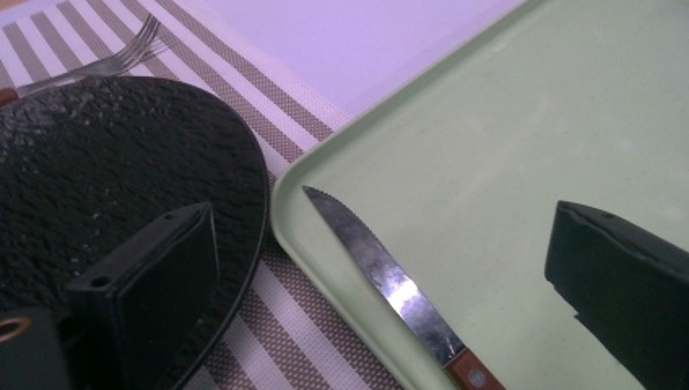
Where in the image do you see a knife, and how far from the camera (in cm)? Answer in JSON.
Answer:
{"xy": [390, 285], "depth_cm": 15.9}

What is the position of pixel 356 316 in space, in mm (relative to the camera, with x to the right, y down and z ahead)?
(5, 52, 152)

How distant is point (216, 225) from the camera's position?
167mm

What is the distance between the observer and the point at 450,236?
0.17 m

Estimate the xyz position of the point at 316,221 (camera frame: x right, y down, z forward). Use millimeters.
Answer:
(-15, 13, 179)

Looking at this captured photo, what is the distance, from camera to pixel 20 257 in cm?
17.0

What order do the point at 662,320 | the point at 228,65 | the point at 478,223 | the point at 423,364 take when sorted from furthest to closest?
the point at 228,65 → the point at 478,223 → the point at 423,364 → the point at 662,320

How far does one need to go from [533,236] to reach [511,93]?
98 mm

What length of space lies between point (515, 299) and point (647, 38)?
22.0cm

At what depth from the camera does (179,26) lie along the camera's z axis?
0.935ft

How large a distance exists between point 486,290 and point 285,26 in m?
0.24

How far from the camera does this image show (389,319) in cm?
15.2

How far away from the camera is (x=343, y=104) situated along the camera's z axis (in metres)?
0.23

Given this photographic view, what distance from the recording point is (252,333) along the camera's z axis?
0.506ft

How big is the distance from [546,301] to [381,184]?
0.09 m

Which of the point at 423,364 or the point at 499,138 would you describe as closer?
the point at 423,364

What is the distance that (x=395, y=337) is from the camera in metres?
0.15

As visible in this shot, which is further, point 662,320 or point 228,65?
point 228,65
